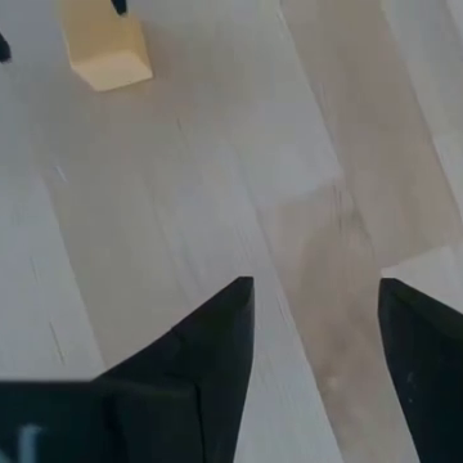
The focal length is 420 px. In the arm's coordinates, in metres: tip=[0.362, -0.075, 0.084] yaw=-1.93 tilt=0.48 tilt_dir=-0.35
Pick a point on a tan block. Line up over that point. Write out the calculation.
Tan block: pixel (104, 43)
Spot straight below the gripper: (297, 290)
Error right in the picture ≈ -0.087 m
Error up in the picture ≈ 0.108 m
Picture right, in the arm's axes = (cos(yaw), sin(yaw)) = (cos(-1.93), sin(-1.93)) = (-0.352, -0.936)
Picture up, in the arm's axes = (-sin(yaw), cos(yaw)) = (0.936, -0.352)
Move = error right · picture right + error up · picture up = -0.087 · (-0.352, -0.936) + 0.108 · (0.936, -0.352) = (0.132, 0.043) m
Target = tip + move = (0.362, -0.075) + (0.132, 0.043) = (0.494, -0.032) m
Distance to move = √(0.132² + 0.043²) = 0.139 m
Lined up before moving (within 0.02 m)? 0.139 ≥ 0.02, so no
